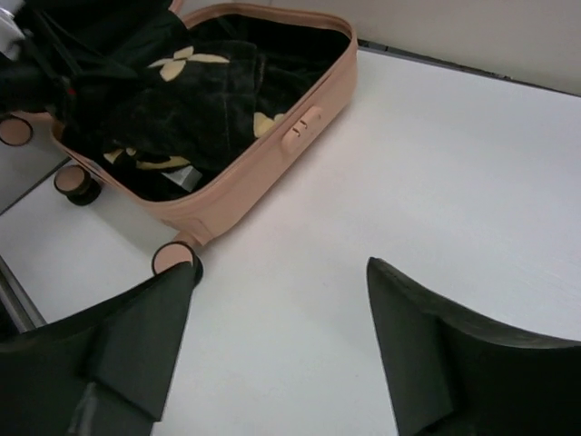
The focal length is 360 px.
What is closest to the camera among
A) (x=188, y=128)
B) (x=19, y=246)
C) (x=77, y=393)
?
(x=77, y=393)

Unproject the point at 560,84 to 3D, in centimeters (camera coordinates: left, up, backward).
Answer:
(-39.6, 20.0, -52.3)

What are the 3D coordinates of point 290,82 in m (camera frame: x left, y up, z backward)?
(0.002, 0.218, -0.564)

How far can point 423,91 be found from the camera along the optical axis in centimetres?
57.8

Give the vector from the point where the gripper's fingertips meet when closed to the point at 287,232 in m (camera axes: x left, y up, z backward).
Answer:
(0.001, 0.003, -0.331)

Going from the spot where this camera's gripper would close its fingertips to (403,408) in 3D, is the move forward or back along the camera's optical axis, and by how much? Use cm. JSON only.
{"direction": "back", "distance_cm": 4.6}

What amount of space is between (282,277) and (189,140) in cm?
21.7

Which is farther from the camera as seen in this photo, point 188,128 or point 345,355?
point 188,128

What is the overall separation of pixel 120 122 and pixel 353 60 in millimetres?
331

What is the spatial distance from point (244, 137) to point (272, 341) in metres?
0.260

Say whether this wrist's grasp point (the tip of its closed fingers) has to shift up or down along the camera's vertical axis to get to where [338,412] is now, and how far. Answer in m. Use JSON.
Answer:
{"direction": "down", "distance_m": 0.167}

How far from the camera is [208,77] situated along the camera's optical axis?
51.2 cm

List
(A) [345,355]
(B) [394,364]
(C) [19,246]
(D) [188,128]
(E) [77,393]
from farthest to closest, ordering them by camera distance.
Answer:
(C) [19,246] > (D) [188,128] > (A) [345,355] > (B) [394,364] > (E) [77,393]

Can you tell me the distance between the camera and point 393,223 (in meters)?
0.449

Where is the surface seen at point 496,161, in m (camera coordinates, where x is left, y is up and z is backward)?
(-0.267, 0.078, -0.467)

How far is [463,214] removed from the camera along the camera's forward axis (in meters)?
0.433

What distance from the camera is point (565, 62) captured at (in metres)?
0.500

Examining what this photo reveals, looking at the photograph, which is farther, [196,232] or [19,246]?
[19,246]

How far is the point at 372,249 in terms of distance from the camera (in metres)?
0.436

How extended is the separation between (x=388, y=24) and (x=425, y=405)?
2.301 ft

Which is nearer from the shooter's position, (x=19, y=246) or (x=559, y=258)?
(x=559, y=258)

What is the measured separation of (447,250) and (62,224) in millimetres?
593

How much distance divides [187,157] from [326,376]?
0.322 m

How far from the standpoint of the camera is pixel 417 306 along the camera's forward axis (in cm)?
9.2

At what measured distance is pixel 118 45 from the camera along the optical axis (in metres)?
0.660

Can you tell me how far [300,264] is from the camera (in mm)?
449

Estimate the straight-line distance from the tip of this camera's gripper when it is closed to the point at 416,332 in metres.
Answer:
0.069
